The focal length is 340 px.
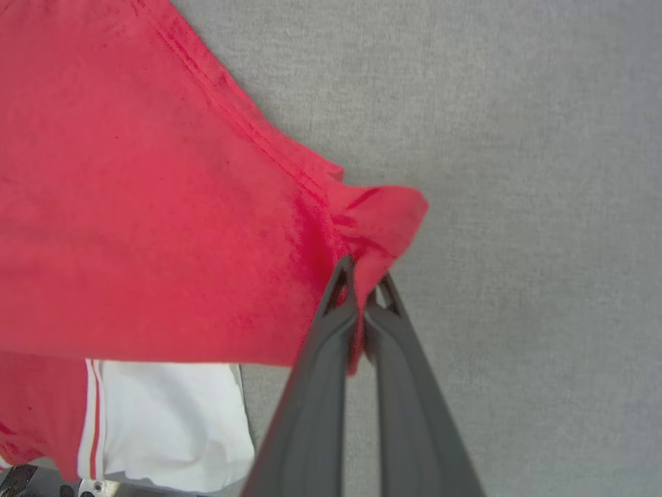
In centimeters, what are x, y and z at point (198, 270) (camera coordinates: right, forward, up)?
(-8.1, 21.5, -1.3)

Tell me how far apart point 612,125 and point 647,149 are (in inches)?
1.10

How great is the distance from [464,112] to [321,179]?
9.7 cm

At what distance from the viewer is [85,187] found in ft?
0.729

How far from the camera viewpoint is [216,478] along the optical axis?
21.9 centimetres

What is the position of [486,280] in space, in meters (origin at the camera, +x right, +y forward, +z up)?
(0.096, 0.201, -0.020)

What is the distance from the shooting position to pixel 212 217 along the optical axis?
0.212 metres

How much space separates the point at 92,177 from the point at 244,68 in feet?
0.391

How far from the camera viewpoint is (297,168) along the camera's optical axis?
0.206 metres

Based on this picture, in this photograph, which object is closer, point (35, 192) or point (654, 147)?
point (654, 147)

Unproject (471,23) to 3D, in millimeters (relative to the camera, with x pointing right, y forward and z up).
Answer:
(88, 202, 142)

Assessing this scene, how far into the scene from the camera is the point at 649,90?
0.633ft

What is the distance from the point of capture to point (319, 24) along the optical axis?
0.210 meters

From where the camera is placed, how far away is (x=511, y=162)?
0.198 m

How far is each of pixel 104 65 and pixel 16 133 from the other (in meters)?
0.074

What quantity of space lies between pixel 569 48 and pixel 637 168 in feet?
0.286

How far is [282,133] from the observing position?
0.208 metres

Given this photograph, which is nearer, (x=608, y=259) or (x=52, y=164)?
(x=608, y=259)

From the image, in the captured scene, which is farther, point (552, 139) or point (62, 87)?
point (62, 87)

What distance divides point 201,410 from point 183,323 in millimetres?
56

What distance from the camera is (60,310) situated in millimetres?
221
